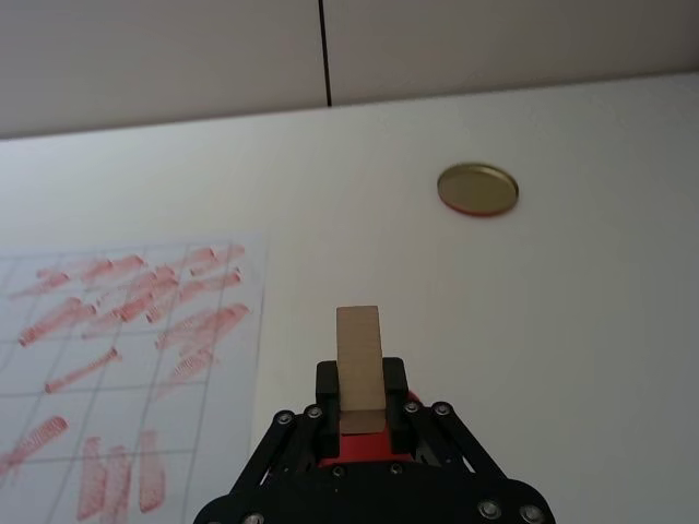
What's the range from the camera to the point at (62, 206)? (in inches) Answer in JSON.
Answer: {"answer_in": 14.5}
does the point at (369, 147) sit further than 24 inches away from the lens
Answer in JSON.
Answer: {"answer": false}
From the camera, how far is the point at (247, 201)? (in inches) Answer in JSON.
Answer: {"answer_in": 14.3}
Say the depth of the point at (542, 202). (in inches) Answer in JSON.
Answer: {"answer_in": 13.9}
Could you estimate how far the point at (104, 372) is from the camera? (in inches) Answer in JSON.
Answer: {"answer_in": 10.3}
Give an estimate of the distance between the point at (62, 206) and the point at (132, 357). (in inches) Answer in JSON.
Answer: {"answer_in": 7.3}
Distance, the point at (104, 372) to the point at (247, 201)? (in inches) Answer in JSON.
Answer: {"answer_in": 6.7}
